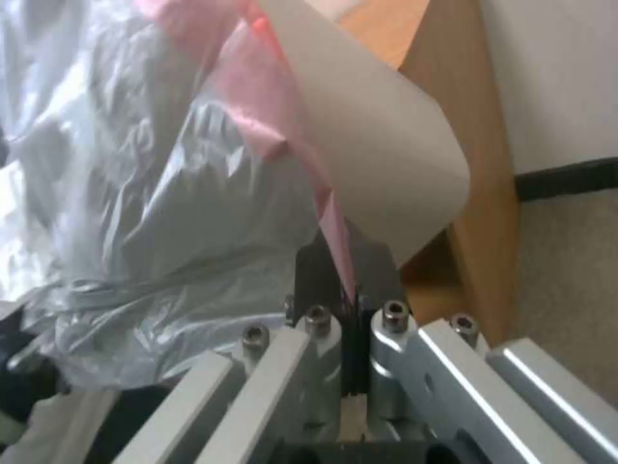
Can you tell how far the point at (x=472, y=145) is from the camera? Reply in plain English. The point at (x=472, y=145) is at a depth of 19.5 in.
Of the two, the point at (x=451, y=106) and the point at (x=64, y=436), which one is farther back? Reply in plain English. In this photo, of the point at (x=451, y=106) and the point at (x=64, y=436), the more distant one is the point at (x=451, y=106).
which one is more distant the point at (x=454, y=91) or the point at (x=425, y=21)
Reply in plain English. Of the two, the point at (x=454, y=91) and the point at (x=425, y=21), the farther is the point at (x=454, y=91).
